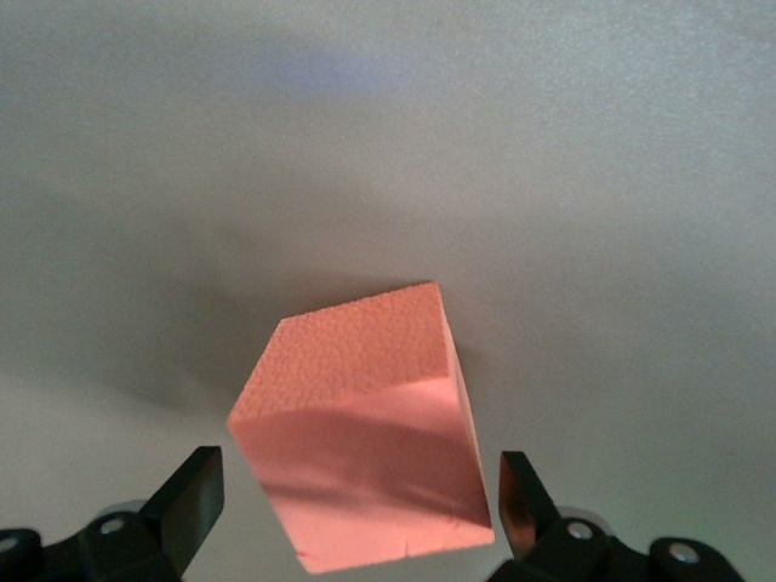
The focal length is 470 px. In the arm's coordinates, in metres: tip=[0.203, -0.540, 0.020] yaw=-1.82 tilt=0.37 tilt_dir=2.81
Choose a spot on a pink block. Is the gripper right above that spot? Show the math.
Pink block: at (352, 424)
Going straight down, the gripper lands at: (362, 473)
Gap right in the picture ~ 0.001 m
Gap up in the picture ~ 0.048 m
Picture right, in the arm's axes = (cos(yaw), sin(yaw)) = (cos(-1.82), sin(-1.82)) = (-0.247, -0.969)
Picture up, in the arm's axes = (-sin(yaw), cos(yaw)) = (0.969, -0.247)
Move = gap right * picture right + gap up * picture up = 0.001 * (-0.247, -0.969) + 0.048 * (0.969, -0.247) = (0.046, -0.013) m
New position = tip + move = (0.203, -0.540) + (0.046, -0.013) = (0.249, -0.553) m
Distance to move = sqrt(0.046**2 + (-0.013)**2) = 0.048 m
Lined up (within 0.02 m)? 0.048 >= 0.02, so no
